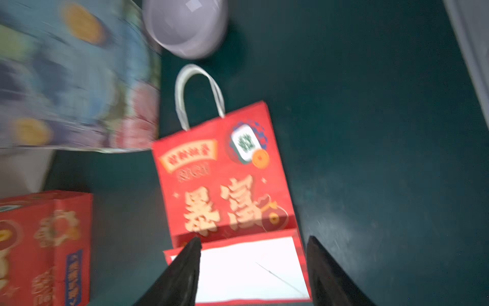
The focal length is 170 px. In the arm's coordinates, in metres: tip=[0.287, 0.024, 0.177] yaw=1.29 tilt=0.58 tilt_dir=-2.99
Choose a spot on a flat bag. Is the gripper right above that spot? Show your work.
Flat bag: pixel (224, 172)
Where the gripper would land: (280, 194)
Error right in the image ≈ -0.086 m
Error up in the image ≈ 0.028 m
Image right, in the arm's axes = (cos(yaw), sin(yaw)) = (cos(1.29), sin(1.29)) = (0.277, 0.961)
Image up, in the arm's axes = (-sin(yaw), cos(yaw)) = (-0.961, 0.277)
Move = error right · image right + error up · image up = -0.086 · (0.277, 0.961) + 0.028 · (-0.961, 0.277) = (-0.051, -0.075) m
Goal = tip + move = (0.287, 0.024) + (-0.051, -0.075) = (0.236, -0.051) m
Length of the move = √((-0.051)² + (-0.075)²) = 0.091 m
Lined up (within 0.02 m)? 0.091 ≥ 0.02, so no
